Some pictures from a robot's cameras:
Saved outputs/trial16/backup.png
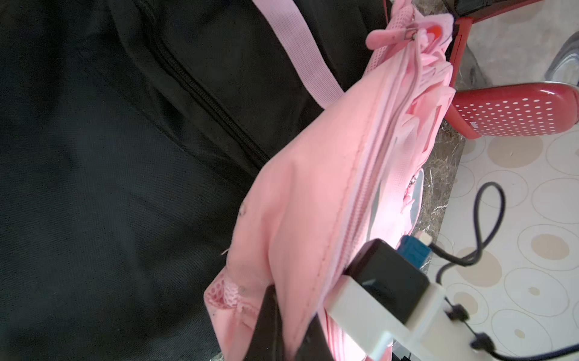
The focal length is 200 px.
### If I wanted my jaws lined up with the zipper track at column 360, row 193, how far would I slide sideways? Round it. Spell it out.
One inch to the right.

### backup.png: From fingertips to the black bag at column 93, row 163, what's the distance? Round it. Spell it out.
Six inches.

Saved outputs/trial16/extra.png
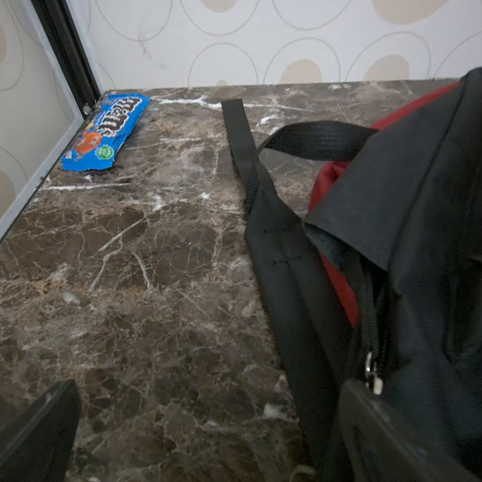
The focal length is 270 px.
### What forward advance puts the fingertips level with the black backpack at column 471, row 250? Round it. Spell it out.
Two inches.

